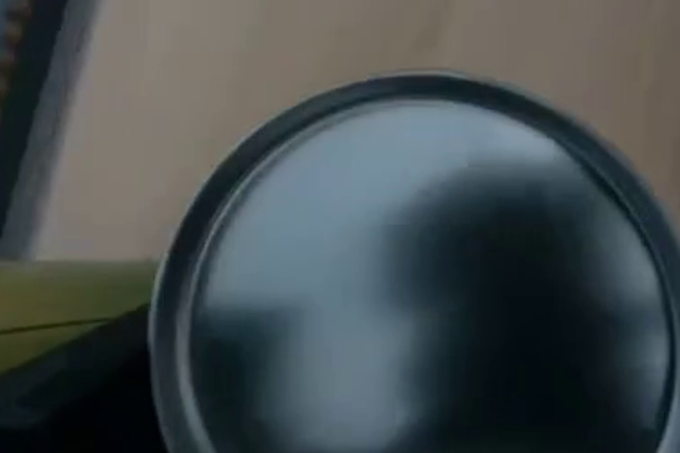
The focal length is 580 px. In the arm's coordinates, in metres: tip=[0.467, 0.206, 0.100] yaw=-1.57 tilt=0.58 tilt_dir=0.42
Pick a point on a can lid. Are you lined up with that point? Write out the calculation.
Can lid: at (430, 335)
Going straight down, the gripper lands at: (439, 310)
Offset right in the picture ≈ 0.005 m
Offset up in the picture ≈ -0.003 m
Picture right, in the arm's axes = (cos(yaw), sin(yaw)) = (cos(-1.57), sin(-1.57)) = (0.001, -1.000)
Picture up, in the arm's axes = (-sin(yaw), cos(yaw)) = (1.000, 0.001)
Move = offset right · picture right + offset up · picture up = 0.005 · (0.001, -1.000) + (-0.003) · (1.000, 0.001) = (-0.003, -0.005) m
Goal = tip + move = (0.467, 0.206) + (-0.003, -0.005) = (0.464, 0.201) m
Length of the move = √((-0.003)² + (-0.005)²) = 0.006 m
Lined up (within 0.02 m)? 0.006 < 0.02, so yes
